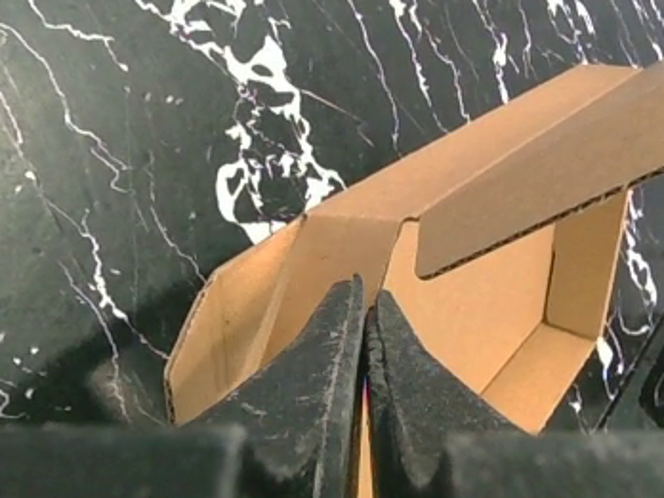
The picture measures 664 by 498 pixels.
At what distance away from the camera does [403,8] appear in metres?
0.338

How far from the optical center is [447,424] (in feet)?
0.266

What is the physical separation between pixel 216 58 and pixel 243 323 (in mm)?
114

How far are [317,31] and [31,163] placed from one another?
132 millimetres

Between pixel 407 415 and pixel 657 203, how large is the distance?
46.9 centimetres

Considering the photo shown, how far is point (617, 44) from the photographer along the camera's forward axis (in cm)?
49.5

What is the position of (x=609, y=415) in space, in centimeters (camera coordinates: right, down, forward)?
(15.5, 9.2, 41.3)

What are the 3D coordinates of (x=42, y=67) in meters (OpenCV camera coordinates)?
(-0.083, -0.052, 0.217)

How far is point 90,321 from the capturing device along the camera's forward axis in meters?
0.217

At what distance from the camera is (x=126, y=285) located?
226 mm

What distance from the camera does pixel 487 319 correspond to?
0.315 meters

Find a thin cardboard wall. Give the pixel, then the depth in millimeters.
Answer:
(512, 302), 331 millimeters

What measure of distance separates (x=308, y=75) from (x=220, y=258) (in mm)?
85

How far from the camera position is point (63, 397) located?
20.9 cm

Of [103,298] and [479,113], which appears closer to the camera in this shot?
[103,298]

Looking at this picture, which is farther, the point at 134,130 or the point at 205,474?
the point at 134,130

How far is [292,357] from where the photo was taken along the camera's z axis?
105 mm

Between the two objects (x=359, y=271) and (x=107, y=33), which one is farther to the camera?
(x=107, y=33)
